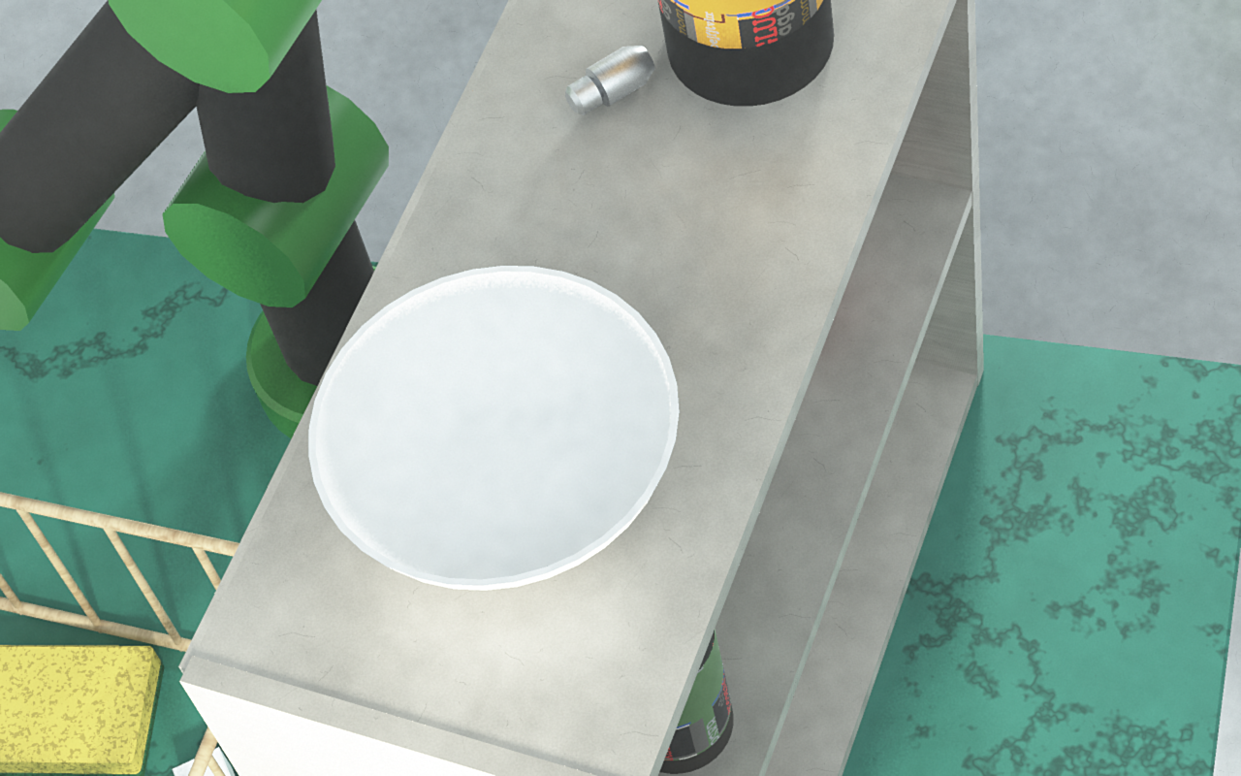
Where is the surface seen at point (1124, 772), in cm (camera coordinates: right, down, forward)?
(26.3, 20.1, 132.9)

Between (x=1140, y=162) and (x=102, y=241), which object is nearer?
(x=102, y=241)

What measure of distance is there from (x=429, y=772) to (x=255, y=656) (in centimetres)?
8.5

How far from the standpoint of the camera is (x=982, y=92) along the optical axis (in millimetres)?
2559

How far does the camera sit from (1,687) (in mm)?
1417

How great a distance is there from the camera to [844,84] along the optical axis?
3.713 ft

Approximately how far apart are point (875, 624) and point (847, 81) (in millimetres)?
365

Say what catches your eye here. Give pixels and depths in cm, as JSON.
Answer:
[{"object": "bowl", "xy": [493, 427], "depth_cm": 105.5}]

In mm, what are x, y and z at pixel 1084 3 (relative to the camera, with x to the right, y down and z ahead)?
(475, -394, 2603)

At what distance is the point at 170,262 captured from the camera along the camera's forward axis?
5.228 ft

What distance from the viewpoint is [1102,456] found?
143.1cm

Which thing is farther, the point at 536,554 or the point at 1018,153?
the point at 1018,153

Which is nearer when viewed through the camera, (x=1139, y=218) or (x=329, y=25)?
(x=1139, y=218)

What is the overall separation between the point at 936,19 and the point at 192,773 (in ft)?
1.654

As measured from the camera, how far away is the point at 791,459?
1.238m

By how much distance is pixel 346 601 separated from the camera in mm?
1024

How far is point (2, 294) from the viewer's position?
143.6cm

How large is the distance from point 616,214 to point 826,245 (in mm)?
94
